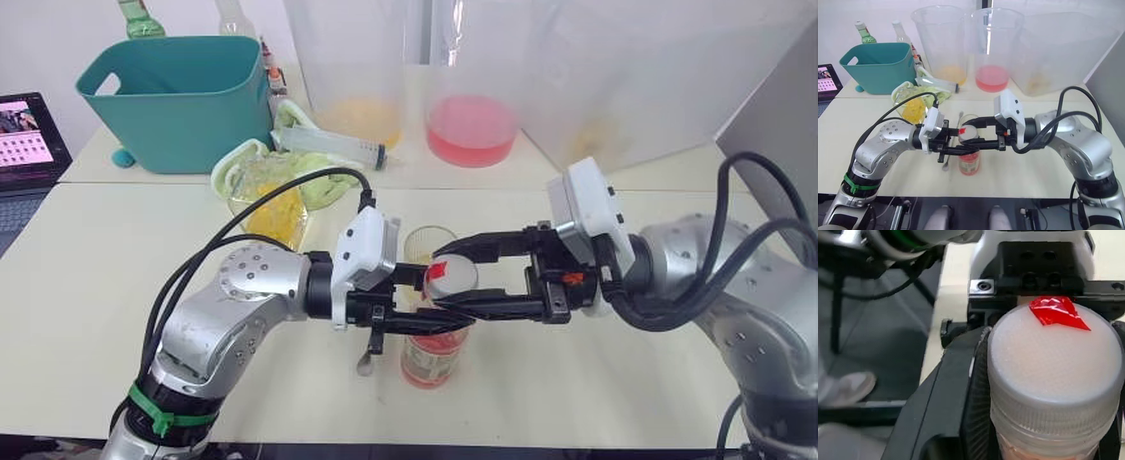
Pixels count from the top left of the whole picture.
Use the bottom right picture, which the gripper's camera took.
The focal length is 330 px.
Q1. i wonder if the white cap at (1056, 356) is wider than 0.8 inches
A1. Yes

Q2. From the camera, how far is the white cap at (1056, 356)? I need it in inches. A rough figure will do.
A2. 3 inches

